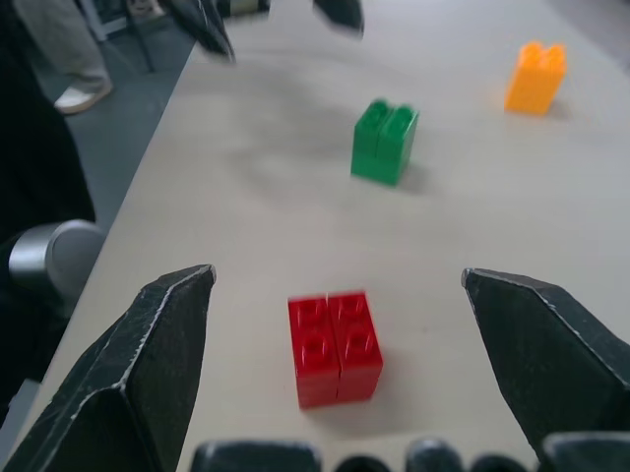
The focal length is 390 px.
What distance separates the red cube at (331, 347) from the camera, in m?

about 0.140 metres

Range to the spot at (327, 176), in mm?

about 257 millimetres

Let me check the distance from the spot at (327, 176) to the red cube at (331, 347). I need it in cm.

about 14.1 centimetres

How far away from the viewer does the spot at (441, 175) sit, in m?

about 0.257 metres

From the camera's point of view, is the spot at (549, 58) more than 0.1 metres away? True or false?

true

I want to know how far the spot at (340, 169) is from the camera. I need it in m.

about 0.261 metres

